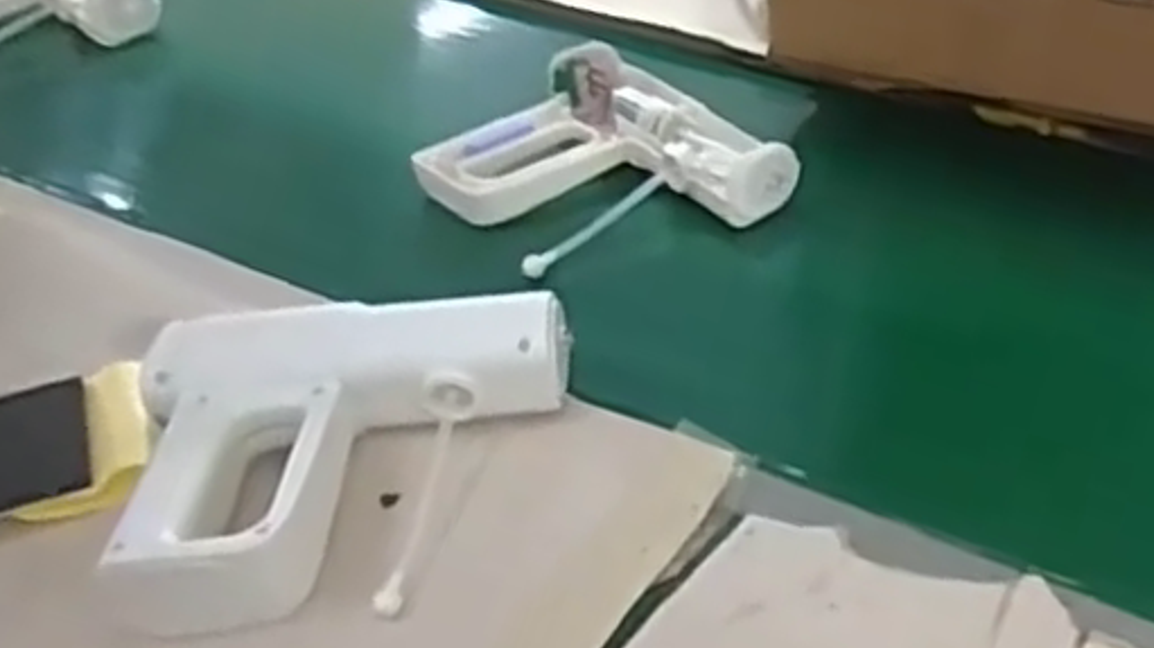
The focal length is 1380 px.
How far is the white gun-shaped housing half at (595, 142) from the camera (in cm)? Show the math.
Edge pixels: (465, 223), (787, 144)
Physical size ≈ 22.8 cm
Size in pixels = √((787 − 465)² + (223 − 144)²) = 332 px
Distance = focal length × physical size / size in pixels = 1380 × 22.8 / 332 = 94.8 cm
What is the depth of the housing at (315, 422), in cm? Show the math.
Edge pixels: (109, 605), (551, 294)
Physical size ≈ 27.2 cm
Size in pixels = √((551 − 109)² + (605 − 294)²) = 540 px
Distance = focal length × physical size / size in pixels = 1380 × 27.2 / 540 = 69.5 cm
